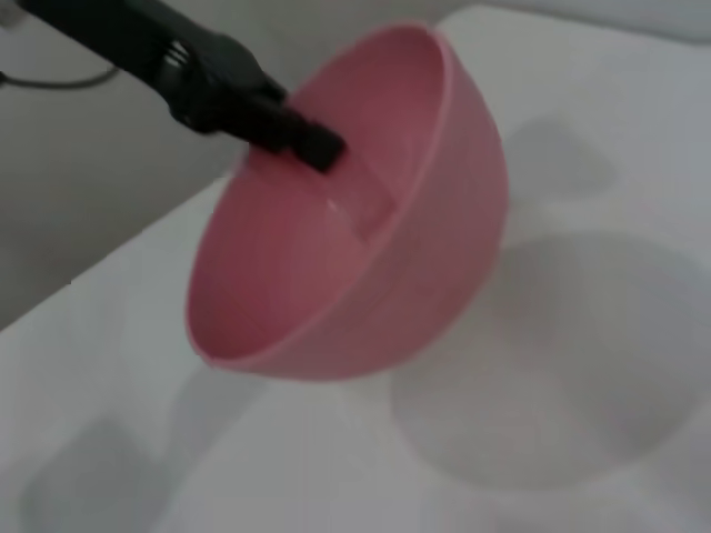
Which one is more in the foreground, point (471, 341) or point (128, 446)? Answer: point (471, 341)
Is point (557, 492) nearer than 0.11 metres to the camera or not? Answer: No
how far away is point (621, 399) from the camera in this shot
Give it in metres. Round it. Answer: 0.28
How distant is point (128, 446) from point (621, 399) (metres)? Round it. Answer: 0.28
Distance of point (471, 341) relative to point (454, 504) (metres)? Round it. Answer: 0.09
